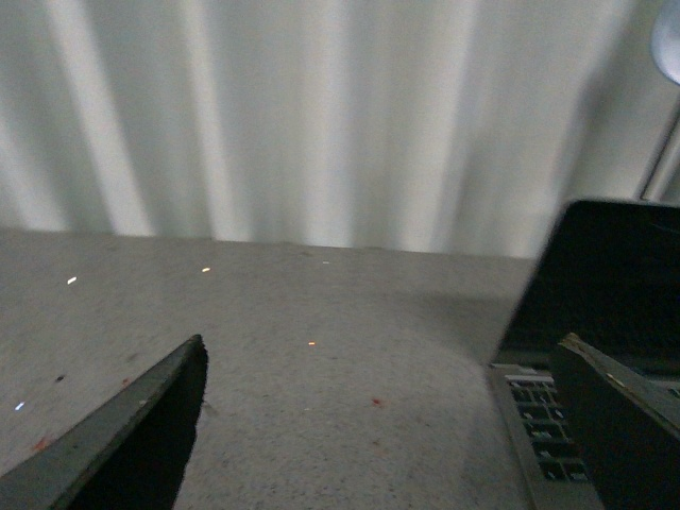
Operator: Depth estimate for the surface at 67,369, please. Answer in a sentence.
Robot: The camera is separated from the surface at 67,369 by 41.0 centimetres.
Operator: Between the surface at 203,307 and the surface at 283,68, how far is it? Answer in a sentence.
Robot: Taking depth into account, the surface at 283,68 and the surface at 203,307 are 30.5 centimetres apart.
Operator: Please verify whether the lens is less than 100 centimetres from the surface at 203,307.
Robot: yes
